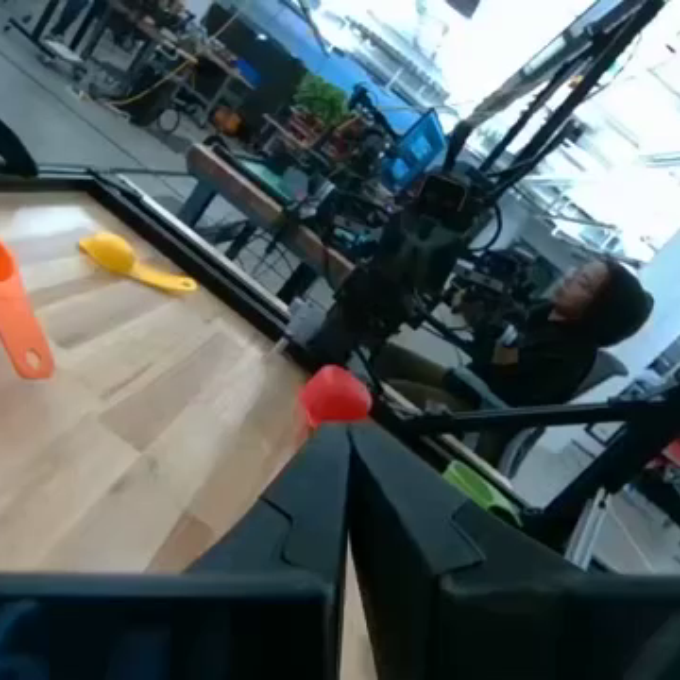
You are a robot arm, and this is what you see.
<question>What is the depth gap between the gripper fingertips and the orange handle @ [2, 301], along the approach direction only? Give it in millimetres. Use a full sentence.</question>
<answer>The approach depth from the fingertips to the orange handle @ [2, 301] is about 247 mm.</answer>
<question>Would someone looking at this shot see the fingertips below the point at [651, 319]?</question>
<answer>Yes.</answer>
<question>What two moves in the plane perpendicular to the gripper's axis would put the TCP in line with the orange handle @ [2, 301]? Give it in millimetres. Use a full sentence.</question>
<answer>To center the orange handle @ [2, 301] on the tool axis, the gripper moves 182 mm left and 42 mm down.</answer>
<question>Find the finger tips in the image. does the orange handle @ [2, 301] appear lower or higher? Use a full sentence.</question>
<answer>In the image, the orange handle @ [2, 301] appears higher than the finger tips.</answer>
